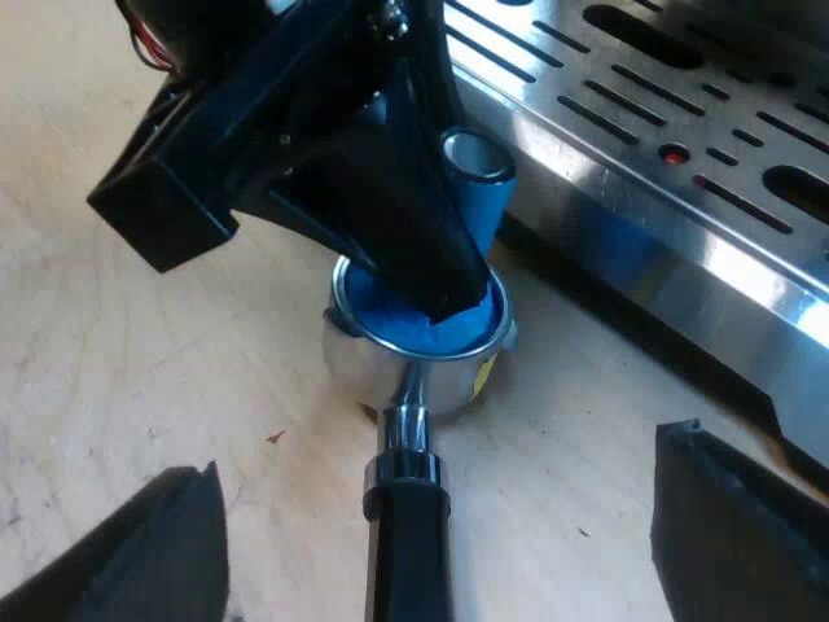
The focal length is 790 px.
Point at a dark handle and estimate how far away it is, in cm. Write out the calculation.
Position in the image: (409, 586)
Endpoints: (370, 551), (448, 551)
Size in the image = 448 - 370 = 78 px
Physical size ≈ 2.1 cm
Distance from the camera = focal length · physical size / size in the image = 790 · 2.1 / 78 = 21.3 cm
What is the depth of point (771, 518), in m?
0.084
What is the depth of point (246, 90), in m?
0.163
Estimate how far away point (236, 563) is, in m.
0.239
